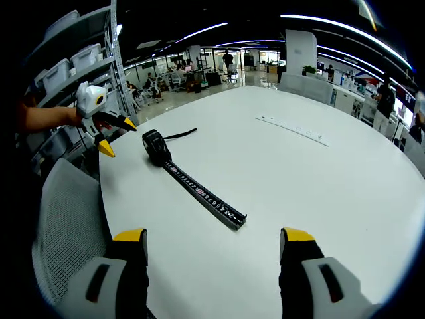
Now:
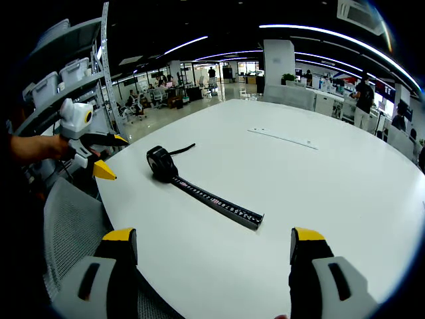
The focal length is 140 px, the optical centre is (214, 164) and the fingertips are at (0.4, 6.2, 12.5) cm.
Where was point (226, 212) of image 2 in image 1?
[208, 205]
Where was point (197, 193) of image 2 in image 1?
[184, 181]
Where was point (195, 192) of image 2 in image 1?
[183, 179]
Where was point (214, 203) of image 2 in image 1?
[198, 193]
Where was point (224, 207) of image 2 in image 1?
[206, 200]
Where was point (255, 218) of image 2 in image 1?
[237, 217]
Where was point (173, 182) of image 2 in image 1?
[165, 167]
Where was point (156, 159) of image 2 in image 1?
[148, 142]
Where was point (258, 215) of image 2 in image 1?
[241, 214]
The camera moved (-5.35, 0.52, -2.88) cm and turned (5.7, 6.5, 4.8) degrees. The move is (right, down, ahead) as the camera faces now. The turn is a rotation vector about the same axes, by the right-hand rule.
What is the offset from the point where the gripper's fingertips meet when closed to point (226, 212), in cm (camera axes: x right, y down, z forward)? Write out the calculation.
Same point in image 1: (208, 205)
Lens distortion: small
Without the rotation = (208, 205) rotated by (-5.7, -6.5, -4.8) degrees = (196, 222)
Parallax in x = 196 - 226 = -30 px
Pixels from centre = 196 - 214 = -18 px
Depth = (focal length * move right - pixels from centre * move ahead) / parallax = (140 * (-5.35) - (-18) * (-2.88)) / (-30) = (-749 - 51.84) / (-30) = -800.84 / (-30) = 26.7 cm
Right of the camera ≈ 2.2 cm
Down from the camera ≈ 9.5 cm
From the fingertips = (right, down, depth) - fingertips = (2.2, 9.5, 26.7) - (0.4, 6.2, 12.5) = (1.8, 3.3, 14.2) cm
Between the fingers? no
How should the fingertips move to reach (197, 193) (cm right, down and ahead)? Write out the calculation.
Same point in image 1: (184, 181)
Lens distortion: small
Without the rotation = (184, 181) rotated by (-5.7, -6.5, -4.8) degrees = (168, 199)
Parallax in x = 168 - 197 = -29 px
Pixels from centre = 168 - 214 = -46 px
Depth = (focal length * move right - pixels from centre * move ahead) / parallax = (140 * (-5.35) - (-46) * (-2.88)) / (-29) = (-749 - 132.48) / (-29) = -881.48 / (-29) = 30.4 cm
Right of the camera = (x - centre x) * depth / focal length = (197 - 214) * 30.4 / 140 = -3.7 cm
Down from the camera = (y - centre y) * depth / focal length = (193 - 164) * 30.4 / 140 = 6.3 cm
From the fingertips = (right, down, depth) - fingertips = (-3.7, 6.3, 30.4) - (0.4, 6.2, 12.5) = (-4.1, 0.1, 17.9) cm
Between the fingers? no
